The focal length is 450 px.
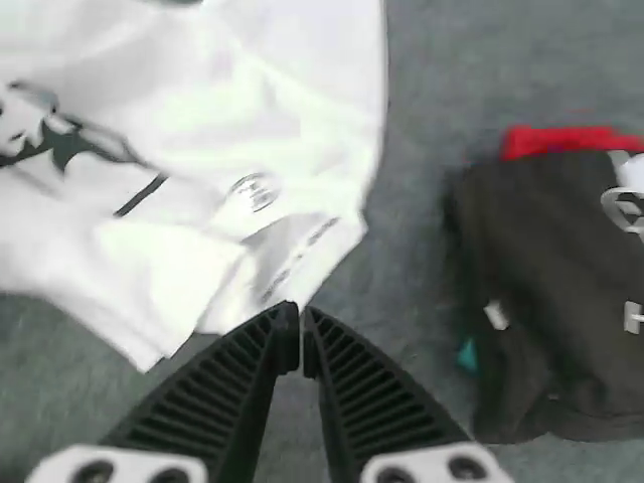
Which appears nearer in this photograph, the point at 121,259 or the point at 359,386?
the point at 359,386

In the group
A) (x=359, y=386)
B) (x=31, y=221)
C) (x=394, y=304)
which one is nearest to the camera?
(x=359, y=386)

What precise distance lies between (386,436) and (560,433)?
240 mm

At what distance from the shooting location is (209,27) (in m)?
0.283

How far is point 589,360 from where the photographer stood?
25.9cm

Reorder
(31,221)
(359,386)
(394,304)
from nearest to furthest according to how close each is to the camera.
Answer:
(359,386), (31,221), (394,304)

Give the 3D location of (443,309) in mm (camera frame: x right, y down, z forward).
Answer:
(75, 45, 304)

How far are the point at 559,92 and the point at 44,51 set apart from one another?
33.6cm

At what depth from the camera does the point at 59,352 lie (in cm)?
26.1

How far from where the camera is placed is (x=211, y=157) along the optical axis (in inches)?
11.01

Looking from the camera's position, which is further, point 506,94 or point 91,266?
point 506,94

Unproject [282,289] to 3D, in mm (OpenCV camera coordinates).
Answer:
(-31, 29, 282)

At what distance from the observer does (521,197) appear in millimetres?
269

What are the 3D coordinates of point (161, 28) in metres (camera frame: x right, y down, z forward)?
(-0.104, -0.130, 0.278)

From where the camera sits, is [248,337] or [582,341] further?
[582,341]

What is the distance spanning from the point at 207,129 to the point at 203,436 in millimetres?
231

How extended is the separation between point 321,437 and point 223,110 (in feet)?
0.703

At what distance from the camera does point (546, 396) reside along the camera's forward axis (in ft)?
0.904

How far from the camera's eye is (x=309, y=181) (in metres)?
0.290

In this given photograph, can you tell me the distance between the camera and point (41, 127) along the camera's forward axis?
0.246 m

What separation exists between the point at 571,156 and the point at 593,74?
0.329 ft

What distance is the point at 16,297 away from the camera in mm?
257

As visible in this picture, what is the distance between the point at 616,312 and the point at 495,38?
0.651ft
